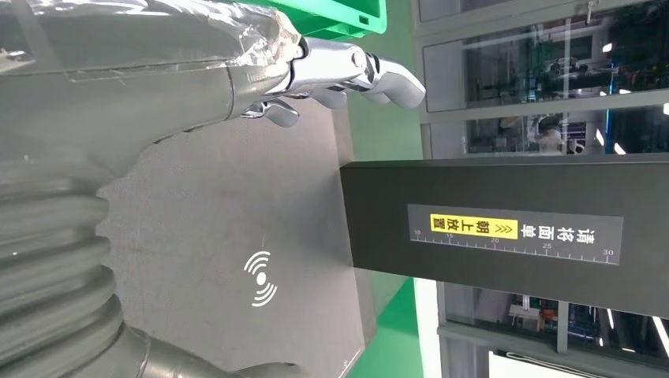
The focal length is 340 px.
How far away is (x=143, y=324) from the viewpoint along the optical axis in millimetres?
234

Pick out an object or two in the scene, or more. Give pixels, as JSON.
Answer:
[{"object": "platform", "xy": [229, 213]}]

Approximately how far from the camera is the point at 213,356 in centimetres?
29.0
